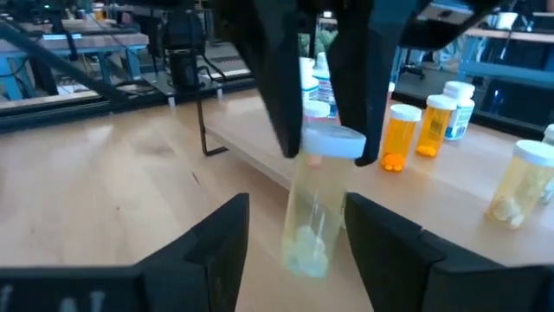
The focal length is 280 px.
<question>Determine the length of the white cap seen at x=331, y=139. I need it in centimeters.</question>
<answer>approx. 2.3 cm</answer>
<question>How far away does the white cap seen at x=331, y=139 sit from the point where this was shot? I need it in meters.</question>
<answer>approx. 0.099 m</answer>
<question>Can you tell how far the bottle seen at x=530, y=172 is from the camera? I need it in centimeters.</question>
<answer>approx. 18.0 cm</answer>
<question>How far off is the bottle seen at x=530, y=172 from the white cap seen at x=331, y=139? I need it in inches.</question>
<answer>approx. 6.6 in</answer>
